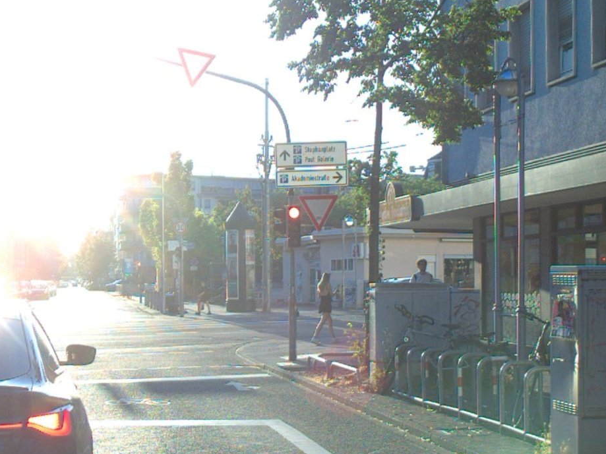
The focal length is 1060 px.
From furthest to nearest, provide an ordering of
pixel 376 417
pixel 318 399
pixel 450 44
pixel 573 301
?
pixel 450 44 > pixel 318 399 > pixel 376 417 > pixel 573 301

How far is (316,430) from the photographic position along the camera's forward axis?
11653 mm

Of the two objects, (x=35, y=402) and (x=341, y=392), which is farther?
(x=341, y=392)

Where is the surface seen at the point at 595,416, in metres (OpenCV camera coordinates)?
(2.42, 1.50, 8.88)

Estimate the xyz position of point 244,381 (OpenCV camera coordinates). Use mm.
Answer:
(-975, 2469, 17688)

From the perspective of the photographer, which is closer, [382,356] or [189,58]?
[382,356]

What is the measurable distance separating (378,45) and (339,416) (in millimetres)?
6147

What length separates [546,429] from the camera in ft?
36.0

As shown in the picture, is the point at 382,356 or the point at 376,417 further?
the point at 382,356

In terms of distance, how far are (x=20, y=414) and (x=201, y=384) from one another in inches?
495

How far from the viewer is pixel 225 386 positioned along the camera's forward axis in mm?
16642

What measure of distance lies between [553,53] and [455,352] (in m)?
9.74

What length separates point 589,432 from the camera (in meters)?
8.87

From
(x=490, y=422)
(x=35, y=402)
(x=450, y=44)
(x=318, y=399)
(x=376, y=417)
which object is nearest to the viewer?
(x=35, y=402)

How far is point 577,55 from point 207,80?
23.6 feet

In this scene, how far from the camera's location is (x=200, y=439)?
10854 mm

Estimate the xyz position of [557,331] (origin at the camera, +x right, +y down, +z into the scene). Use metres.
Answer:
(2.15, 0.84, 9.06)

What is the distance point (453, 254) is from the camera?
197 ft

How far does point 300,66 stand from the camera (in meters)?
16.3

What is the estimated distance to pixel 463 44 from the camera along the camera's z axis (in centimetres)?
1670

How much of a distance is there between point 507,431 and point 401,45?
7.12 m

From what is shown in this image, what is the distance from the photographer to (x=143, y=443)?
10.5m

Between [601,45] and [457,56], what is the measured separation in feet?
13.8
